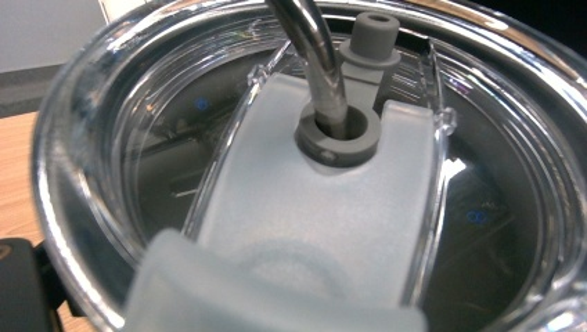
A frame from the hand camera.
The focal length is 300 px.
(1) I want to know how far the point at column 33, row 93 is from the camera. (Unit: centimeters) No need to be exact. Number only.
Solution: 140
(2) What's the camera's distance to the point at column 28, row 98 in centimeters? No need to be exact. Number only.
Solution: 137
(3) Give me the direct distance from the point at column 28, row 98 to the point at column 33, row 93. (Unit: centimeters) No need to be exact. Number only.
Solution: 4
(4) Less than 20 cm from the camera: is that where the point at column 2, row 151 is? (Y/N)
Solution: N
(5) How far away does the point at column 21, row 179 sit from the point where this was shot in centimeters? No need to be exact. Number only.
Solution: 35
